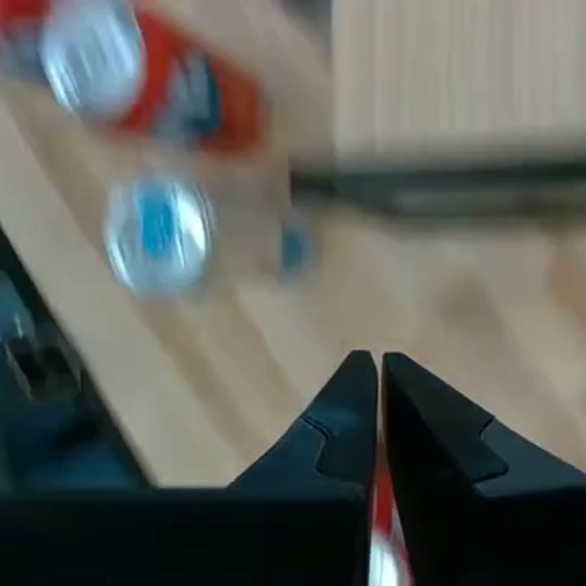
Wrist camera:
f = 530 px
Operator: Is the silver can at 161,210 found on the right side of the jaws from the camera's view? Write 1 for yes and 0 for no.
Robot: 0
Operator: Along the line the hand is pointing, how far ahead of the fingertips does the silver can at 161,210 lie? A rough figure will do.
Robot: 12 cm
